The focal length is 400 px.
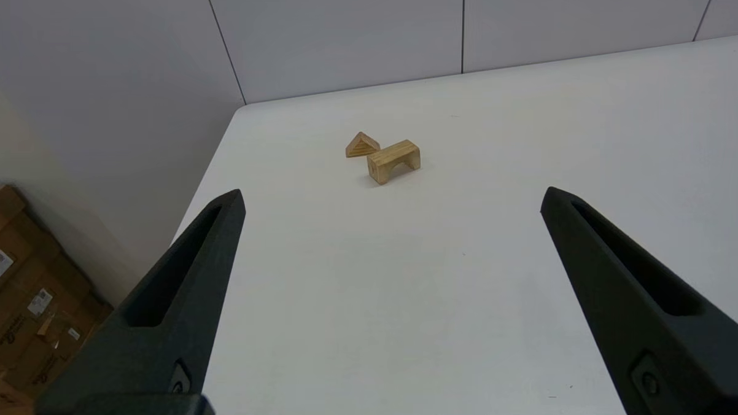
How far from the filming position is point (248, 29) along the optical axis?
25.78 inches

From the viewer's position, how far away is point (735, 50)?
0.651 meters

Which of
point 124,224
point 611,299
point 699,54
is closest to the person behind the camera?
point 611,299

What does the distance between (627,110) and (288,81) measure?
0.537 m

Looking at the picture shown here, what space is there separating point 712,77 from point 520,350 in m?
0.576

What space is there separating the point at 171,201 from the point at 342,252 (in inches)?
24.34

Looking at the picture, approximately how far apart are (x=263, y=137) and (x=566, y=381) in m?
0.518

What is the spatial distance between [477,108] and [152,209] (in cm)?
72.4

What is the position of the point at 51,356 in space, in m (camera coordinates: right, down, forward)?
(-0.805, 0.379, 0.986)

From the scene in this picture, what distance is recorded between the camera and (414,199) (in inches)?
18.07

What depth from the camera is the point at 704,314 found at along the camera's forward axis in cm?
7.5

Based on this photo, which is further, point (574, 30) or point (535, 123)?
point (574, 30)

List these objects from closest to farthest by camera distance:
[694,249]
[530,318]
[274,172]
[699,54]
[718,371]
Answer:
[718,371] → [530,318] → [694,249] → [274,172] → [699,54]

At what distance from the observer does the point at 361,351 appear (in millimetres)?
319

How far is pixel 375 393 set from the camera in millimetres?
291

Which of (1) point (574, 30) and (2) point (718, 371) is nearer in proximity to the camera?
(2) point (718, 371)

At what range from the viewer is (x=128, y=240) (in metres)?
0.944

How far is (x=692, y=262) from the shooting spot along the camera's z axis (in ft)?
1.125

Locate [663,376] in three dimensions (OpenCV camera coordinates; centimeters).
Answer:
(5.5, 3.2, 7.3)

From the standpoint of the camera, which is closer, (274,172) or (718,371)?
(718,371)

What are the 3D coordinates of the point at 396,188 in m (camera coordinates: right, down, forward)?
(0.033, -0.022, 0.478)

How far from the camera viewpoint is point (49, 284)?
0.992 metres
